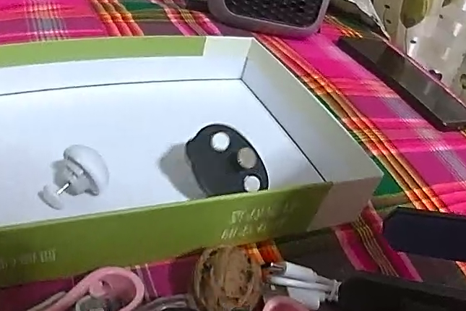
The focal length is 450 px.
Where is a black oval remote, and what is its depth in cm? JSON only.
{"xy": [225, 167], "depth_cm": 21.0}
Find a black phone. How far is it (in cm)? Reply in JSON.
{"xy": [406, 73], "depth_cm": 39.4}
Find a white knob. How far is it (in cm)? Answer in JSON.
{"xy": [79, 173], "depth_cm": 19.5}
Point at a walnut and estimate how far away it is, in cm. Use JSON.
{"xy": [227, 281], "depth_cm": 16.2}
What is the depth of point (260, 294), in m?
0.170
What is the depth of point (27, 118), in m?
0.250
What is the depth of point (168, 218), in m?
0.168
